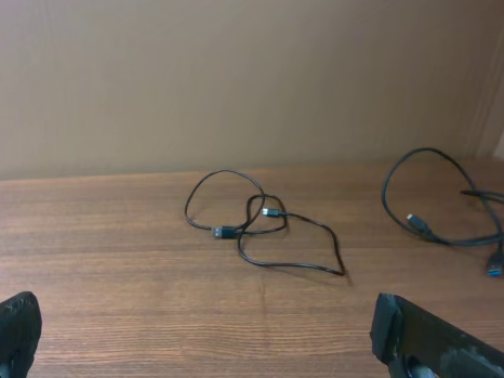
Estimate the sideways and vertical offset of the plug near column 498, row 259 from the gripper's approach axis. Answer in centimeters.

31 cm right, then 16 cm down

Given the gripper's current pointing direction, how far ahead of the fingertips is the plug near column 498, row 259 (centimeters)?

24 cm

